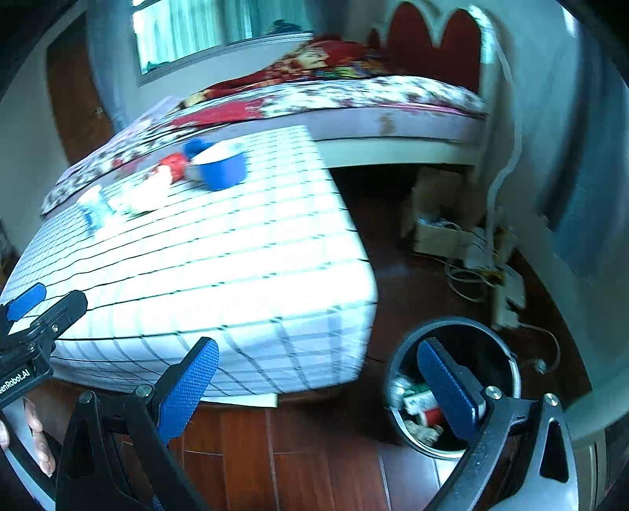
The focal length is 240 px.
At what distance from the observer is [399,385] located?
18.35 inches

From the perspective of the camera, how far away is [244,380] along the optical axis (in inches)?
11.32

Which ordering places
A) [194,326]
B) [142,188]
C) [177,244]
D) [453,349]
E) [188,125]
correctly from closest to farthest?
[194,326], [177,244], [142,188], [453,349], [188,125]

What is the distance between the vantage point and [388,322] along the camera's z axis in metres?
0.636

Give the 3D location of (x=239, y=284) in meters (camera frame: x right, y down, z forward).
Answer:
(-0.063, 0.011, 0.192)

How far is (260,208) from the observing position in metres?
0.268

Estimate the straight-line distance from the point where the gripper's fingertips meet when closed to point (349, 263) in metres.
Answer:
0.080

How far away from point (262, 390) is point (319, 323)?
228mm

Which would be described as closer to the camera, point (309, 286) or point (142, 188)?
point (309, 286)

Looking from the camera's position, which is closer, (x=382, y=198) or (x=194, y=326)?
(x=194, y=326)

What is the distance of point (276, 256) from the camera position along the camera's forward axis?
0.209m

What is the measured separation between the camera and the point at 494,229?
2.460 ft

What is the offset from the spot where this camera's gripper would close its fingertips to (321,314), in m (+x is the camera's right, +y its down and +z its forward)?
(0.003, -0.003, 0.056)

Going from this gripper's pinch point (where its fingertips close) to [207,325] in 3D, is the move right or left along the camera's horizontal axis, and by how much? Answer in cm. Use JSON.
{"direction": "left", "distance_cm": 9.1}

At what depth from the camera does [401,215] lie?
896 millimetres

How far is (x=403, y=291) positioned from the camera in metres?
0.698

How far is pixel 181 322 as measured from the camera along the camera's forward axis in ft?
0.593

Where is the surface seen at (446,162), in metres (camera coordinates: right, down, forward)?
(0.488, -0.404, 0.739)

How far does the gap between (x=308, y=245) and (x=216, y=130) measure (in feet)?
1.881

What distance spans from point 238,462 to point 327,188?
1.937 feet

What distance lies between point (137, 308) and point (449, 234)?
2.678 ft

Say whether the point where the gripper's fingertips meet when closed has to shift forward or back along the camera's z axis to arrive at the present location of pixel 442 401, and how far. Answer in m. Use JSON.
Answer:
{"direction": "back", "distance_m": 0.052}

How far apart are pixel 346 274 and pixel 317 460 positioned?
1.545ft

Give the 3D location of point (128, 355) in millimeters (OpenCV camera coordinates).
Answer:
(-205, 93, 193)

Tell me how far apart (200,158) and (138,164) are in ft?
1.580

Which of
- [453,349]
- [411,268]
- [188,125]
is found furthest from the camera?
[411,268]

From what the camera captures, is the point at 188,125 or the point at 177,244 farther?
the point at 188,125
